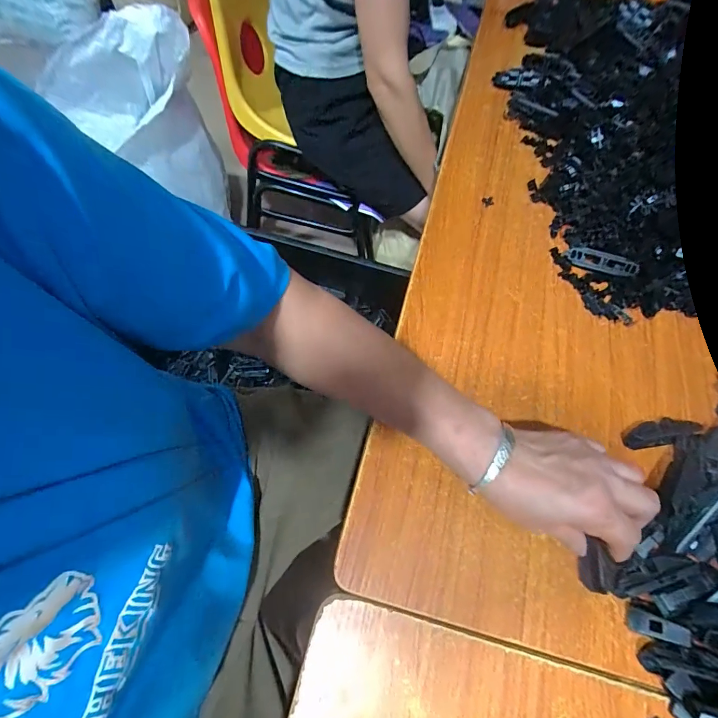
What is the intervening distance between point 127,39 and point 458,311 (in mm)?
718

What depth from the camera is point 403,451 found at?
36.3 centimetres

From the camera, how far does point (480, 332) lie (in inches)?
16.70

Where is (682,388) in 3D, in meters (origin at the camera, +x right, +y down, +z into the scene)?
(0.346, 0.031, 0.415)

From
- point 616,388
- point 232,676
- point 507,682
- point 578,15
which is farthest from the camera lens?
point 578,15

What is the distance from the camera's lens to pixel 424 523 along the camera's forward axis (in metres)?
0.340

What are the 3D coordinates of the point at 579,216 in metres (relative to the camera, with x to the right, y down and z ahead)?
(0.274, -0.178, 0.482)

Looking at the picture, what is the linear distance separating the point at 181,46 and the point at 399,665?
36.56 inches

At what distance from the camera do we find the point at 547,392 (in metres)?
0.401

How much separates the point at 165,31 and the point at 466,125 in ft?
1.716

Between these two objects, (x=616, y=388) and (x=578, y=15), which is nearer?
(x=616, y=388)

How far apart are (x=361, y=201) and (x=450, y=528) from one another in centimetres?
71.7

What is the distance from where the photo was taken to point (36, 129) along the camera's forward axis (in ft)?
0.516

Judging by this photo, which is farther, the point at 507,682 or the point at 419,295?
the point at 419,295

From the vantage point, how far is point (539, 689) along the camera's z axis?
29.8 cm

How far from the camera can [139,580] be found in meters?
0.210

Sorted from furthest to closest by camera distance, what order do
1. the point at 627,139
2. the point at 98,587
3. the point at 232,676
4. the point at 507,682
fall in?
the point at 627,139 > the point at 232,676 > the point at 507,682 > the point at 98,587

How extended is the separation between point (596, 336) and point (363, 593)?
14.19 inches

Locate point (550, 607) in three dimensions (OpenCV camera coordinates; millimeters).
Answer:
(159, 206, 322)

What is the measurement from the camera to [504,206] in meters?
0.509

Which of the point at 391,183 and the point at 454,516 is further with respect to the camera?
the point at 391,183

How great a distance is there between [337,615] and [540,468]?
0.643ft

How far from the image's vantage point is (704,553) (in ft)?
1.100
